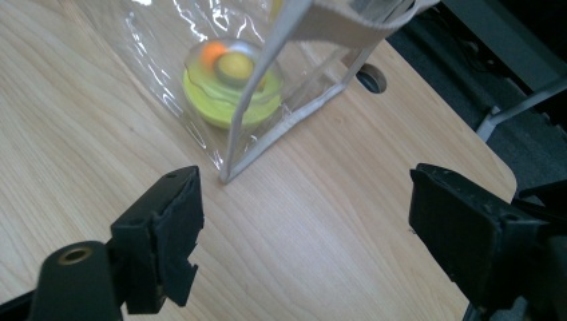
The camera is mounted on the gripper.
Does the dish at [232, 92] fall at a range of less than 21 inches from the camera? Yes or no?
yes
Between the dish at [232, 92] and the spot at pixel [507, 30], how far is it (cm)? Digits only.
162.3
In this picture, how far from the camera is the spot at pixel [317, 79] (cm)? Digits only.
34.4
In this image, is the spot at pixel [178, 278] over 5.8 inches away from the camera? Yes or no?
no
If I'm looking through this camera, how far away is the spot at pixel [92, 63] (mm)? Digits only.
261
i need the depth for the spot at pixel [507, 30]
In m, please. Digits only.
1.324
